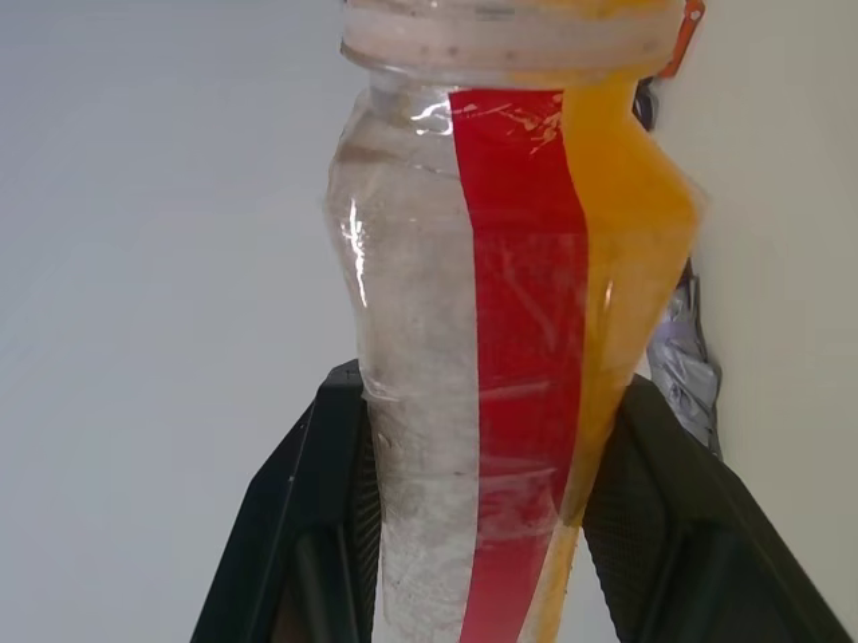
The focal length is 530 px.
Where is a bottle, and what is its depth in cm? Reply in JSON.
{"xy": [496, 336], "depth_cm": 6.4}
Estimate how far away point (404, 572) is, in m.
0.09
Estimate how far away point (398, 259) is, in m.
0.06
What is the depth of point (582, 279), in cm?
6.0
